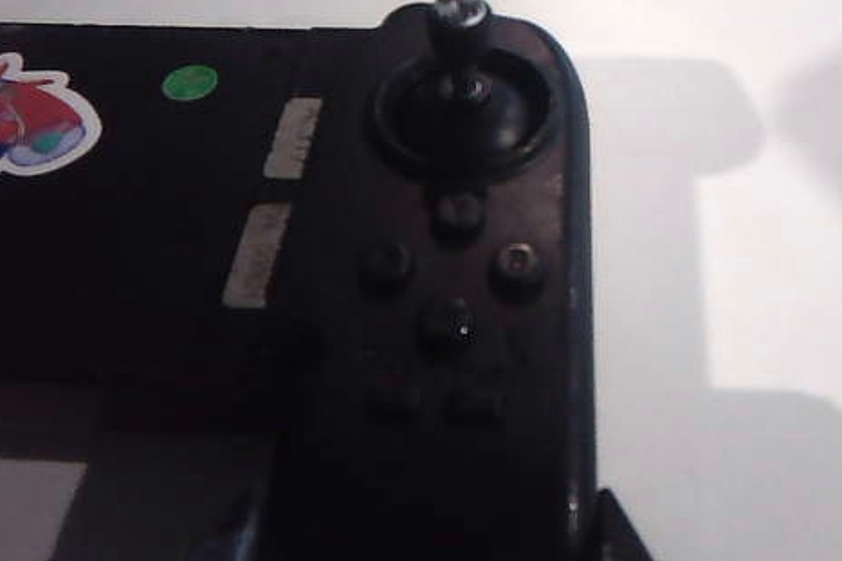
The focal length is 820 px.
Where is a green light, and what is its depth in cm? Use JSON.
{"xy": [193, 82], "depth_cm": 15.2}
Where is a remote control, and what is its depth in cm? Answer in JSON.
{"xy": [309, 239], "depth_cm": 11.5}
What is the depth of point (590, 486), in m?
0.090
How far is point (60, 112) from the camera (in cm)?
14.7
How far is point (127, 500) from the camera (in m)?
0.132
